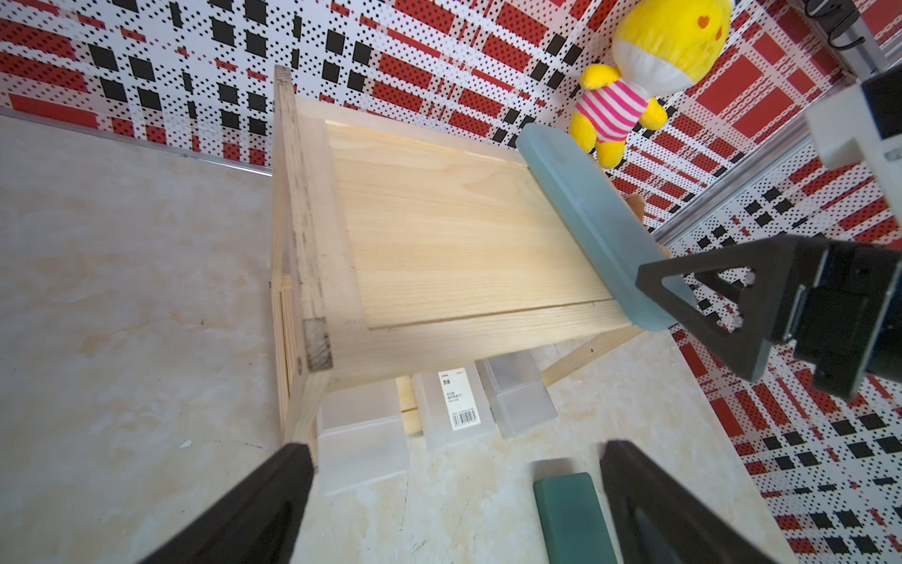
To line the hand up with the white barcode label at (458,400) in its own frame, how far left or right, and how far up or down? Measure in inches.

right by 0.1 inches, down by 6.5 inches

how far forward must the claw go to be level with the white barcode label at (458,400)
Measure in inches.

6.9 inches

